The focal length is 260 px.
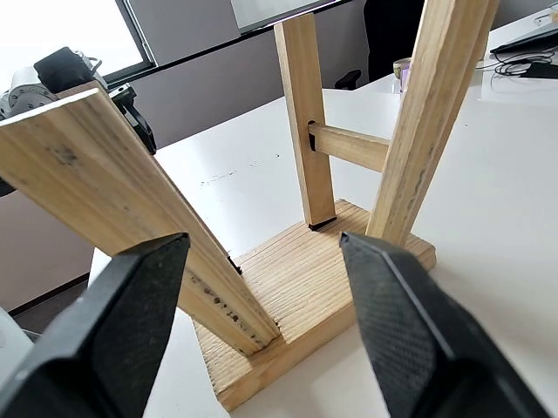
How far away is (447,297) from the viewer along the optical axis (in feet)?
0.20

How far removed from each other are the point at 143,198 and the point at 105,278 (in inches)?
1.93

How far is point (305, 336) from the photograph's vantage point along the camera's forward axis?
8.55 inches

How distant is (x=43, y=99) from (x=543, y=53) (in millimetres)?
964

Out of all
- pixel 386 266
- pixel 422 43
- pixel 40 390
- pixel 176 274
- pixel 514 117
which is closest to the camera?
pixel 40 390

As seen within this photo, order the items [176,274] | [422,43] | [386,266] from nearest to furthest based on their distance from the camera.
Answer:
[386,266] < [176,274] < [422,43]

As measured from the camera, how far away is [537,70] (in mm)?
530

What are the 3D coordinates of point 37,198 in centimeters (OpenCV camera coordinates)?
(-8.2, -0.9, 9.1)

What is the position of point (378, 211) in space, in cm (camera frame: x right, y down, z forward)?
(7.7, -1.0, 19.7)

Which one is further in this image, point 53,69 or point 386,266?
point 53,69

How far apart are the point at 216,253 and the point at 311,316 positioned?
11.6 cm

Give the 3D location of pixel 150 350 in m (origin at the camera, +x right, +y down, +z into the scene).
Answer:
(-0.035, 0.035, 0.074)

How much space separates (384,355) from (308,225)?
0.25 metres

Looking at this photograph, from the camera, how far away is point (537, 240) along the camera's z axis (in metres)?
0.25

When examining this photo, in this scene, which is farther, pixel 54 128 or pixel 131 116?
pixel 131 116

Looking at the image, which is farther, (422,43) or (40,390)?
(422,43)

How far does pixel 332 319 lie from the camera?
0.734 ft

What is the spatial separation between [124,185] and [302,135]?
198mm

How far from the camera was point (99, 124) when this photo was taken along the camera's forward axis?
0.284 feet

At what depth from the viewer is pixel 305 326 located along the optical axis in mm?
219

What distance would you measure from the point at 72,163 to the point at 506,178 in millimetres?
423

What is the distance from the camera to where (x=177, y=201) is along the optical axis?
11.7 centimetres

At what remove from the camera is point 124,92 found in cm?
26.1
